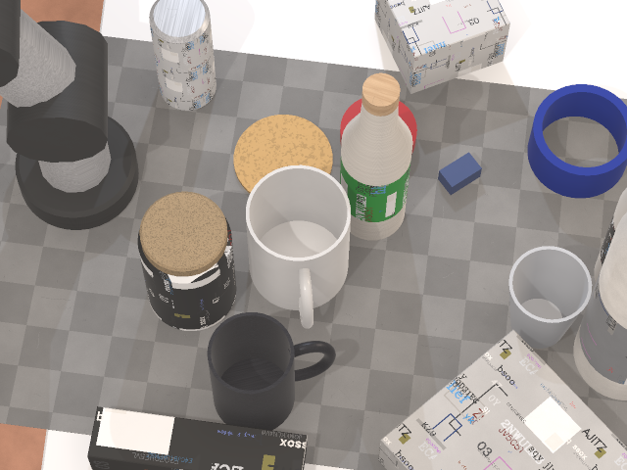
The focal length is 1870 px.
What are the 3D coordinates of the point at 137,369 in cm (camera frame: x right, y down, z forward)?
(-15.4, 11.8, 163.2)

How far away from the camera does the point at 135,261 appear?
5.488ft

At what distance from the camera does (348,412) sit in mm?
1616

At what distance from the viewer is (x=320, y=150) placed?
5.623ft

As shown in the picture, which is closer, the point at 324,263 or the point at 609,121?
the point at 324,263

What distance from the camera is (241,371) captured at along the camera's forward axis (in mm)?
1627

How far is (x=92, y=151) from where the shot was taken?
1.558 meters

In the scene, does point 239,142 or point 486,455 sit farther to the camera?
point 239,142

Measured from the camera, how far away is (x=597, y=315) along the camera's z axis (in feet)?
4.987

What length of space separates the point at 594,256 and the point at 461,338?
0.475 ft

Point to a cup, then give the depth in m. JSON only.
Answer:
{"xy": [547, 294], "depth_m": 1.646}

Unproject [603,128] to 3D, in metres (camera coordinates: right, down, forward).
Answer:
(0.269, -0.098, 1.728)

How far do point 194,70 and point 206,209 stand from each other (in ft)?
0.569

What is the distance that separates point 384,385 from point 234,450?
0.499 feet

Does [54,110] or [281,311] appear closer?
[54,110]

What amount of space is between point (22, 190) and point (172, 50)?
18.8 centimetres

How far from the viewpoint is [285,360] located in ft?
5.224

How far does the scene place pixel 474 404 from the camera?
1.557m

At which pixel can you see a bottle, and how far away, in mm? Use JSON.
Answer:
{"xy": [376, 161], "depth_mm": 1545}
